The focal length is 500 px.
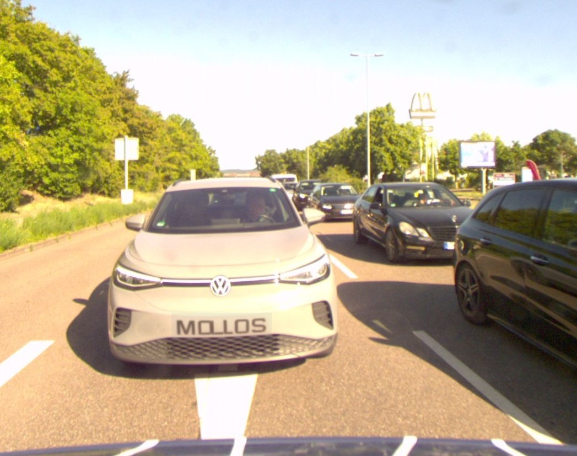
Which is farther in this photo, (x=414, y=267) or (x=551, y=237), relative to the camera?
(x=414, y=267)

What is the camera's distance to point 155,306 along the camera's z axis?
142 inches

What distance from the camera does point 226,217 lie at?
199 inches

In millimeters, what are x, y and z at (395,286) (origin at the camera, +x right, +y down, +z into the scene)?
(1585, 887, 8078)

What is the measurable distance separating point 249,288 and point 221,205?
1.68m

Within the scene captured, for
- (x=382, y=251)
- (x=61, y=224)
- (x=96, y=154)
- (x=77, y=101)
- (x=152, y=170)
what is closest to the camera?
(x=382, y=251)

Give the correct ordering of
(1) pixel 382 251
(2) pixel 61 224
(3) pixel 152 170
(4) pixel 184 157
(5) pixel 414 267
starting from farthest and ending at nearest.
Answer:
1. (4) pixel 184 157
2. (3) pixel 152 170
3. (2) pixel 61 224
4. (1) pixel 382 251
5. (5) pixel 414 267

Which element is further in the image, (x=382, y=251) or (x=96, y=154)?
(x=96, y=154)

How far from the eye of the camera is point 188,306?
11.6ft

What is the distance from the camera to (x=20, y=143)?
19880mm

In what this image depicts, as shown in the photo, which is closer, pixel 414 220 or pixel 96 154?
pixel 414 220

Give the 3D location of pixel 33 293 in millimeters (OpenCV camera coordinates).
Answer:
(-4233, 1073, 7962)

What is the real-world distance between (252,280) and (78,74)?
99.5 feet

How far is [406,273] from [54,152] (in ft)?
78.5

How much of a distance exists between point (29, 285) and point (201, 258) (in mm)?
5776

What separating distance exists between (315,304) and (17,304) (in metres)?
5.48

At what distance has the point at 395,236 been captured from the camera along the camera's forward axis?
9.43 m

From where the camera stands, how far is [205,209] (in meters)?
5.12

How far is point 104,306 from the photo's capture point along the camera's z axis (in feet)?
12.8

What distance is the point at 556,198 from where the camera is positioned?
4509 mm

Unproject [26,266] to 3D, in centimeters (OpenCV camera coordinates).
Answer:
(-592, 85, 1077)

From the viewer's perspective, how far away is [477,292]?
214 inches

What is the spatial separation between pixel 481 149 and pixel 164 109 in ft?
153
